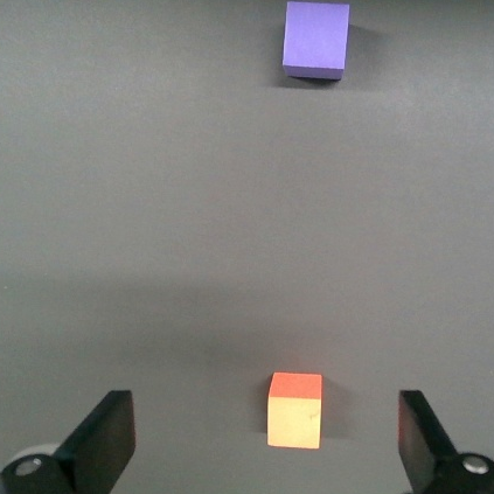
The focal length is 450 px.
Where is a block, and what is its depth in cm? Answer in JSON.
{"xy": [296, 394], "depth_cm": 51.8}
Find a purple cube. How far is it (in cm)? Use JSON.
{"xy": [315, 32], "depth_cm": 44.3}
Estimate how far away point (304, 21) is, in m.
0.443
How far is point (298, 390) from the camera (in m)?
0.527
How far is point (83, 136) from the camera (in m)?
0.530
